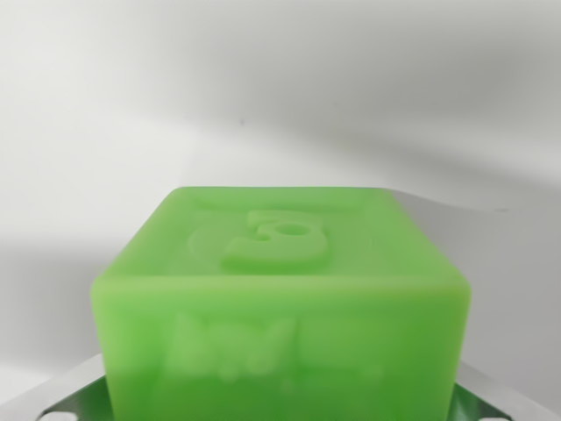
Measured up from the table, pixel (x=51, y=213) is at 0.0 cm.
